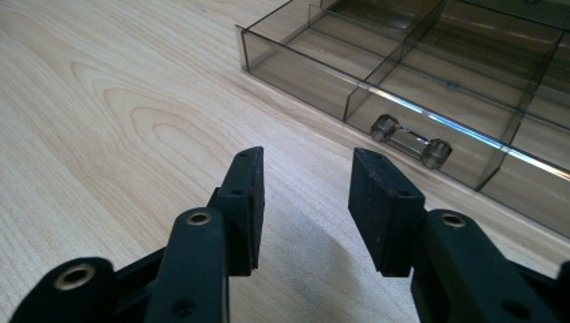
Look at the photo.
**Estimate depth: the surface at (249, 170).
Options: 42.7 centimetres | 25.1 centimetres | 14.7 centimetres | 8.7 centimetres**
8.7 centimetres

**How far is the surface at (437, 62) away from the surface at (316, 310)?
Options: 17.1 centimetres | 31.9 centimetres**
17.1 centimetres

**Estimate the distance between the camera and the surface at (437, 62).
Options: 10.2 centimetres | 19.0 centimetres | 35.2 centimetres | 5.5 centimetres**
19.0 centimetres

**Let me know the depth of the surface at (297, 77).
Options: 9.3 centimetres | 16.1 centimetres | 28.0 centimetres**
16.1 centimetres

